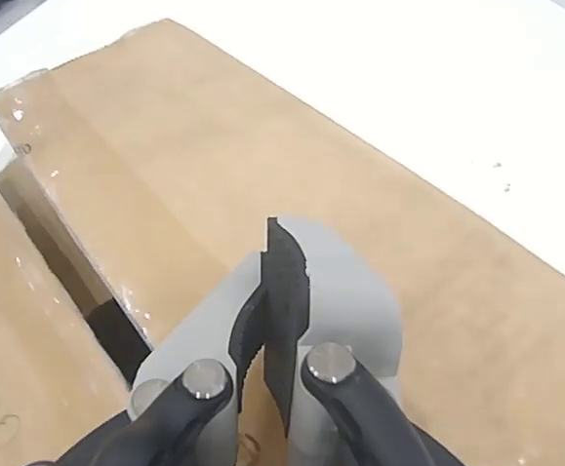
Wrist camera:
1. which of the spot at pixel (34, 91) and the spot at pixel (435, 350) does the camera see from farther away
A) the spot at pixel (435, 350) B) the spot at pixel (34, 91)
B)
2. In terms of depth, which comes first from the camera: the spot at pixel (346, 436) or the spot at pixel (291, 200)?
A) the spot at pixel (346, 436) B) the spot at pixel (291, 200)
A)
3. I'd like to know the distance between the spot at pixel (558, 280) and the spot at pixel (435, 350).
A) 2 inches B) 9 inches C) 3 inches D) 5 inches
A)
